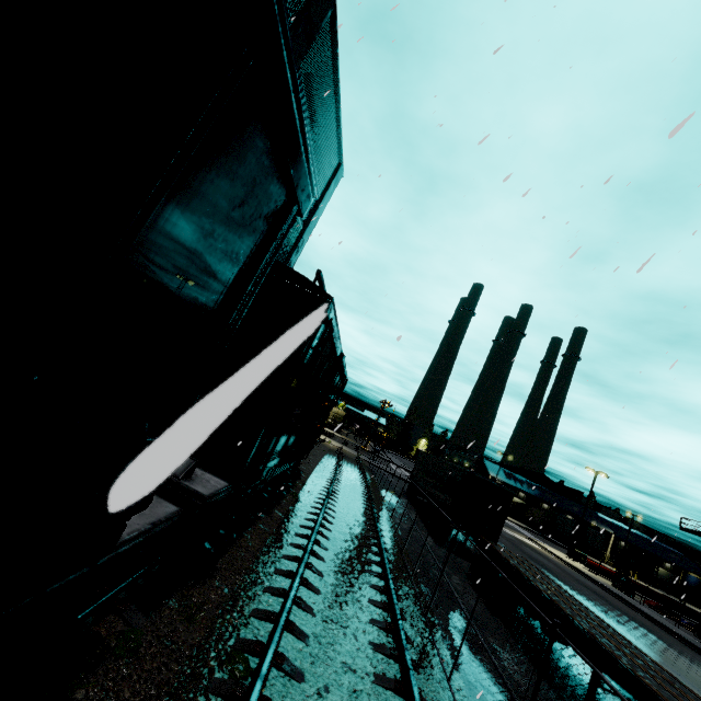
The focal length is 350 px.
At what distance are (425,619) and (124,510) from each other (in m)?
8.02

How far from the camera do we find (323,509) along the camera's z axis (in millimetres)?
11438

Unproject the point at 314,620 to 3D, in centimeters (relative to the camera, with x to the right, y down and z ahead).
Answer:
(-59, 448, 582)

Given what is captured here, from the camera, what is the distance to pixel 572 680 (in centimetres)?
937

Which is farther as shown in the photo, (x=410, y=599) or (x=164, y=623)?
(x=410, y=599)

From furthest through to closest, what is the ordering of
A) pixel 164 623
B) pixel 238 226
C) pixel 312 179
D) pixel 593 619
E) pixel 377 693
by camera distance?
pixel 593 619 > pixel 377 693 > pixel 164 623 > pixel 312 179 > pixel 238 226

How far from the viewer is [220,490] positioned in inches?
198

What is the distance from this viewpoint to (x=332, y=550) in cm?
911

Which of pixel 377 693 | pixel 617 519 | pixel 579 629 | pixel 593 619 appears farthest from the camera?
pixel 617 519

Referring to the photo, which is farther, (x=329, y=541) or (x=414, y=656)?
(x=329, y=541)

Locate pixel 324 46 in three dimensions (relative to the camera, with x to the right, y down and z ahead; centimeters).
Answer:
(-90, -1068, 1231)

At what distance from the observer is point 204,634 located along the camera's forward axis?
4574mm

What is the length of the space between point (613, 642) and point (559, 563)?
98.3 feet

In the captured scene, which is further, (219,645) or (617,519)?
(617,519)

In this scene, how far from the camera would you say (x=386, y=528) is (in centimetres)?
1392

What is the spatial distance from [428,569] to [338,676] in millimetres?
8534

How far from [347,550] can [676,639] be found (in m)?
27.3

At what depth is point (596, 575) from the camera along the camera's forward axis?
34.6 meters

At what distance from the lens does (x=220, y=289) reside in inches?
102

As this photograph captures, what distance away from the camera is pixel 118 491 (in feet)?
0.96

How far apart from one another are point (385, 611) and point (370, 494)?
11171 mm

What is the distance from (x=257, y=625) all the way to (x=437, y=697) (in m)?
3.00

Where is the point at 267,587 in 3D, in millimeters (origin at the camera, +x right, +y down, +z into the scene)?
(-1446, 4147, 6129)
